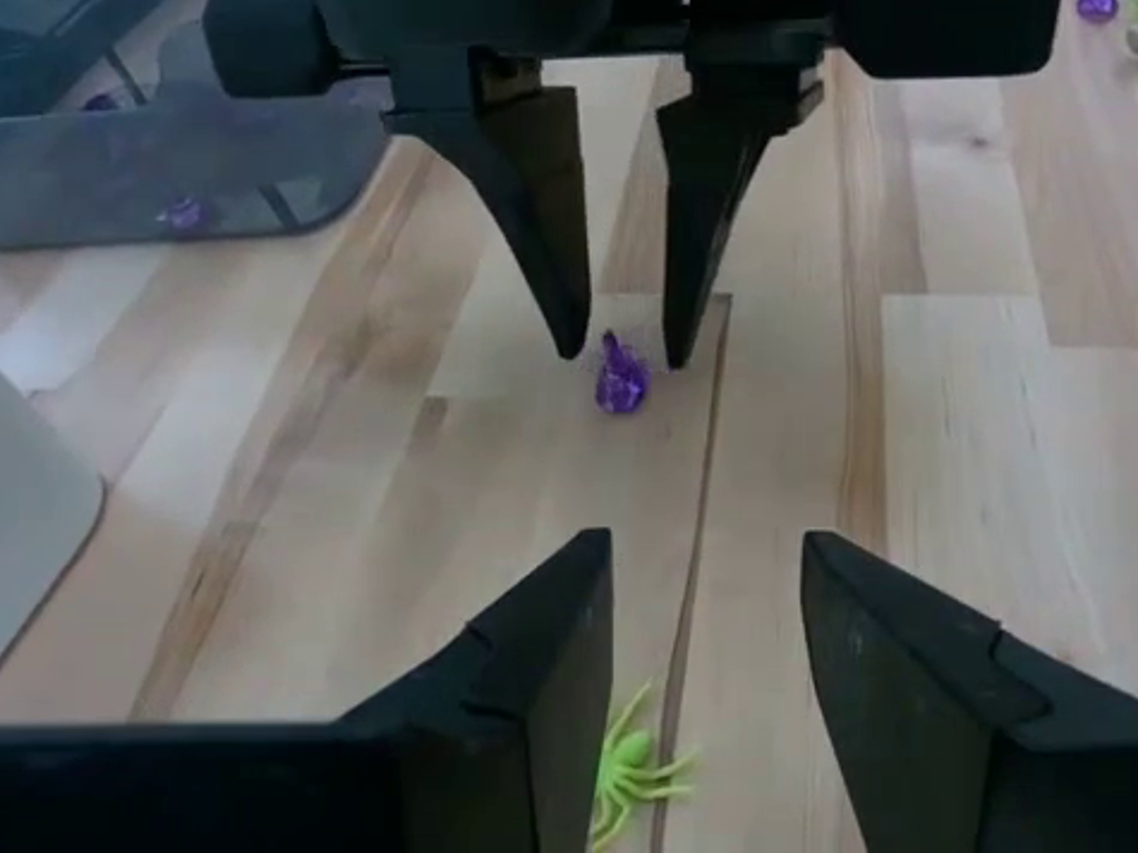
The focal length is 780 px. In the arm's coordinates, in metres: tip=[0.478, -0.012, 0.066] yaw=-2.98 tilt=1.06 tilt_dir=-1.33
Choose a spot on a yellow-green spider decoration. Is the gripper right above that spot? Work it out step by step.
Yellow-green spider decoration: pixel (628, 782)
Where the gripper would land: (732, 730)
Offset right in the picture ≈ -0.022 m
Offset up in the picture ≈ -0.010 m
Picture right, in the arm's axes = (cos(yaw), sin(yaw)) = (cos(-2.98), sin(-2.98)) = (-0.987, -0.161)
Picture up, in the arm's axes = (-sin(yaw), cos(yaw)) = (0.161, -0.987)
Move = offset right × picture right + offset up × picture up = -0.022 × (-0.987, -0.161) + (-0.010) × (0.161, -0.987) = (0.020, 0.013) m
New position = tip + move = (0.478, -0.012) + (0.020, 0.013) = (0.498, 0.001) m
Distance to move = √(0.020² + 0.013²) = 0.024 m
Lined up (within 0.02 m)? 0.024 ≥ 0.02, so no
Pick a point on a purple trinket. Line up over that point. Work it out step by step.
Purple trinket: pixel (624, 370)
Where the gripper would land: (732, 730)
Offset right in the picture ≈ -0.023 m
Offset up in the picture ≈ 0.097 m
Picture right, in the arm's axes = (cos(yaw), sin(yaw)) = (cos(-2.98), sin(-2.98)) = (-0.987, -0.161)
Picture up, in the arm's axes = (-sin(yaw), cos(yaw)) = (0.161, -0.987)
Move = offset right × picture right + offset up × picture up = -0.023 × (-0.987, -0.161) + 0.097 × (0.161, -0.987) = (0.038, -0.092) m
New position = tip + move = (0.478, -0.012) + (0.038, -0.092) = (0.516, -0.104) m
Distance to move = √(0.038² + (-0.092)²) = 0.100 m
Lined up before moving (within 0.02 m)? 0.100 ≥ 0.02, so no
